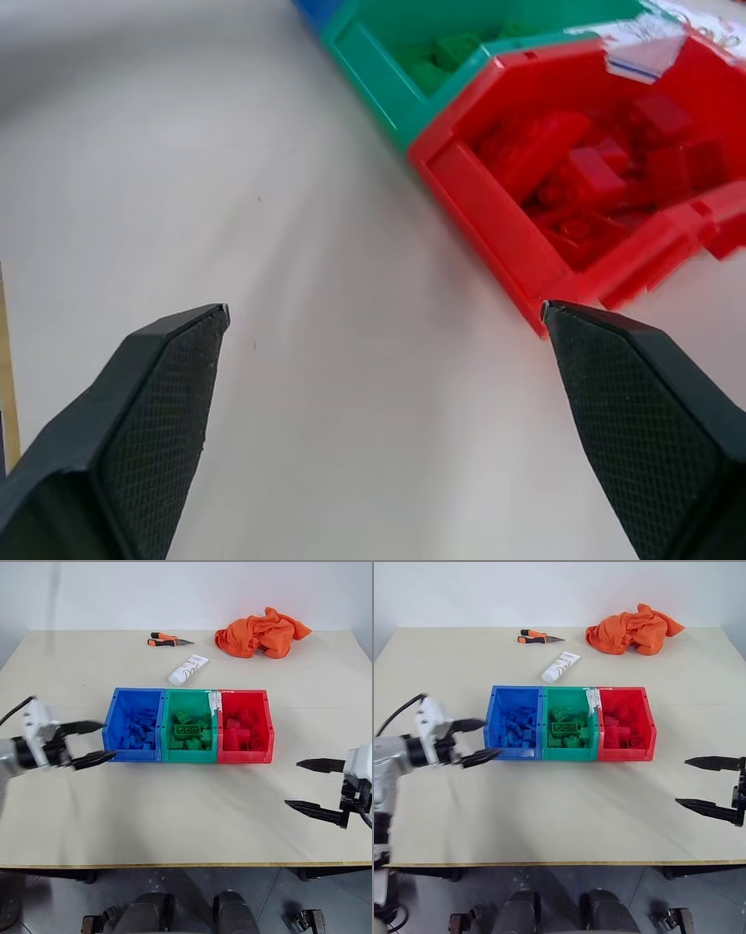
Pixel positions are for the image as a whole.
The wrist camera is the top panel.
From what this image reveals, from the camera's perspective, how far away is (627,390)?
0.234ft

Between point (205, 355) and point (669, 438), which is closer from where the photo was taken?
point (669, 438)

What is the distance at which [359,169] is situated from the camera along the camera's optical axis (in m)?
0.282

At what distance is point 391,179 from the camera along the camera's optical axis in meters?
0.279

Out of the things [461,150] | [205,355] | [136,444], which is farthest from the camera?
[461,150]

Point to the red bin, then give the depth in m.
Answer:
[477,198], 0.227 m

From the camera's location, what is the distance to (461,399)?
0.664ft

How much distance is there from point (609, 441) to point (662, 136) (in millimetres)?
259

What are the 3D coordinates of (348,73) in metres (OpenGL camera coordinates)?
(-0.011, 0.130, -0.290)

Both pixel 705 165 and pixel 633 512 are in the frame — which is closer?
pixel 633 512

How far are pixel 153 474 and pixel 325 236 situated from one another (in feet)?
0.632

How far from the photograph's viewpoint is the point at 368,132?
0.993 ft

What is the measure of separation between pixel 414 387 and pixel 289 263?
0.293 feet

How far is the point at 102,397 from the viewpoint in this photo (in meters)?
0.062

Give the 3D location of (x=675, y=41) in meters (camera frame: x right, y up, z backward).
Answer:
(0.181, 0.139, -0.266)

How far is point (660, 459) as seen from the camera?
0.212 ft

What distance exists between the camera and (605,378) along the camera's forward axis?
78 mm

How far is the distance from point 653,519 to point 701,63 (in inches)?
11.78
